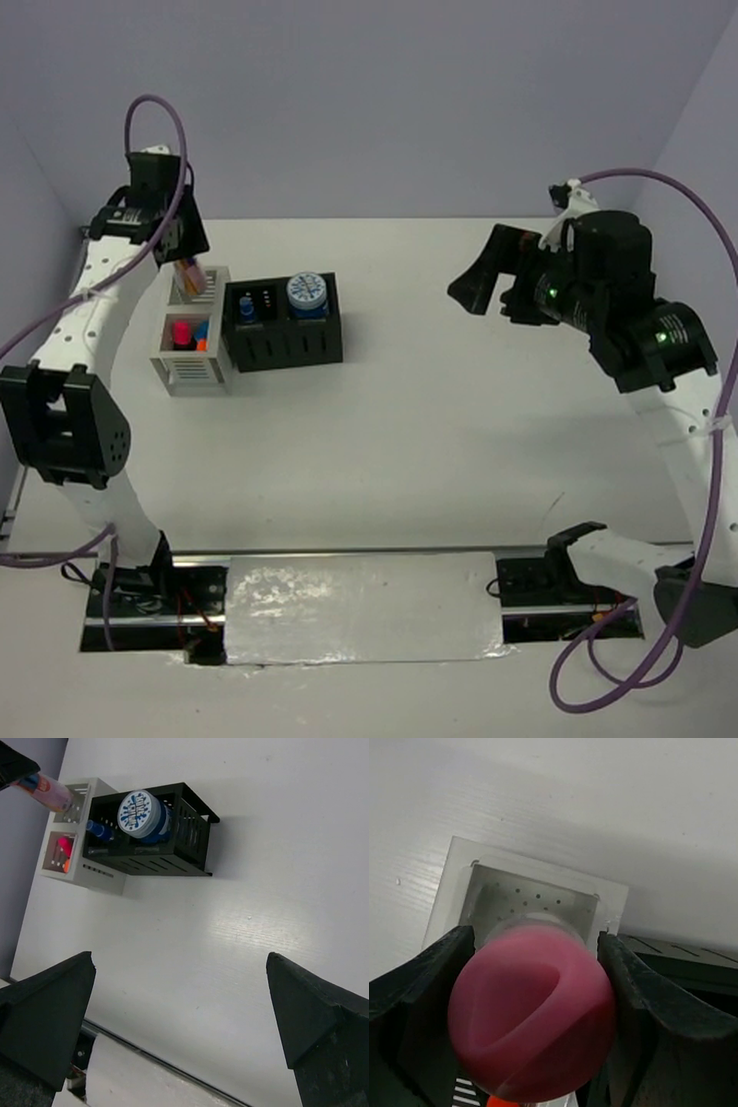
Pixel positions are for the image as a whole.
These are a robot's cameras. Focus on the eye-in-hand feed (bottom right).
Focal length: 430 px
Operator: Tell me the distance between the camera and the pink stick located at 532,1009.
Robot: about 98 millimetres
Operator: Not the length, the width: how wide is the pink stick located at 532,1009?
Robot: about 40 millimetres
